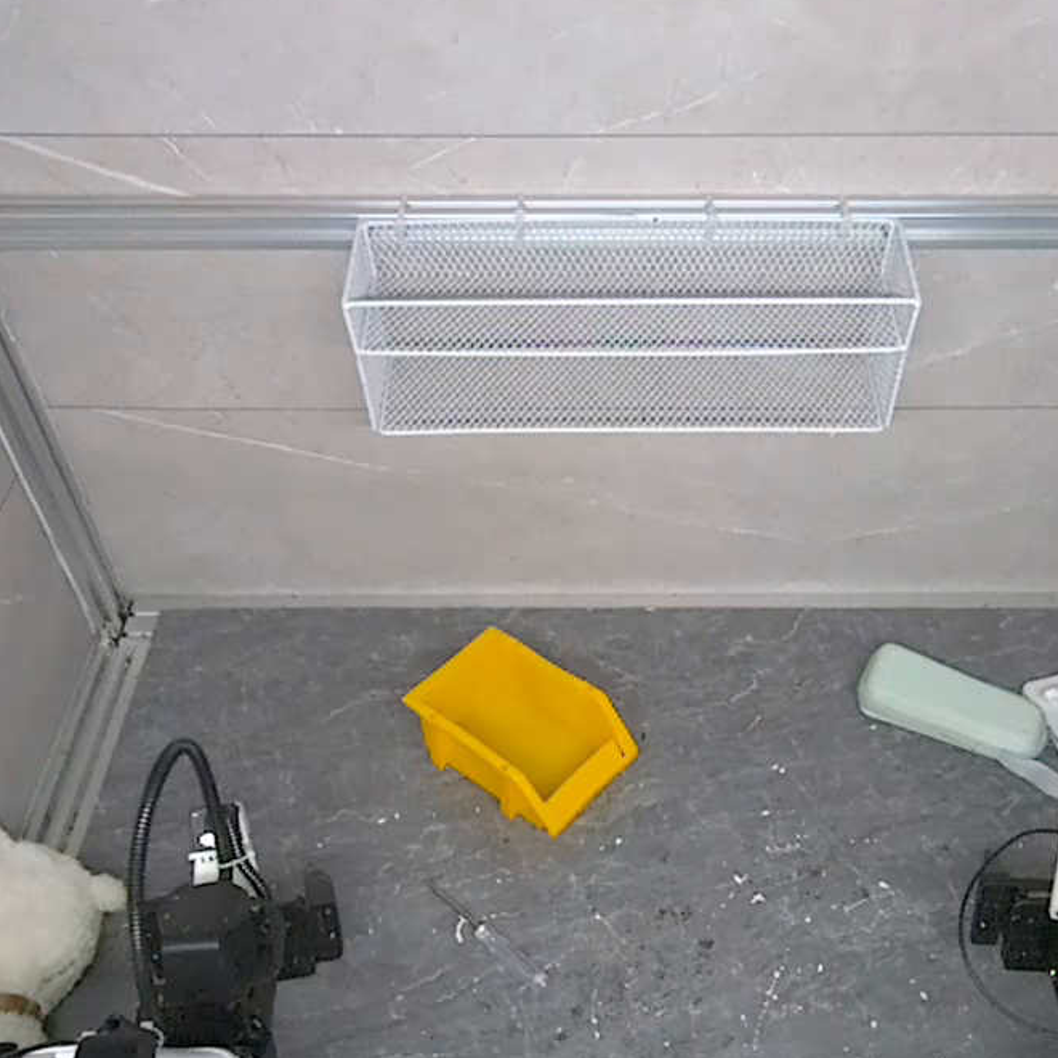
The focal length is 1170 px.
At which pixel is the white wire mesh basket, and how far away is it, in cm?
(435, 345), 95.8 cm
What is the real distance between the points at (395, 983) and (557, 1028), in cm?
13.9
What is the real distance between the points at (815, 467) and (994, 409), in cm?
17.3
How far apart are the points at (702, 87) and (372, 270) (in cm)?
29.2
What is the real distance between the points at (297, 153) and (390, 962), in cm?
65.0
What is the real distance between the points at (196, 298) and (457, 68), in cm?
31.2
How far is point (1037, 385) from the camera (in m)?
1.073
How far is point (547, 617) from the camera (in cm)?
122.0
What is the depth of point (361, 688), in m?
1.170
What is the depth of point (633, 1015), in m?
0.940
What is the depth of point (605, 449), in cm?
113.2
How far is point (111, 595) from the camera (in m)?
1.240
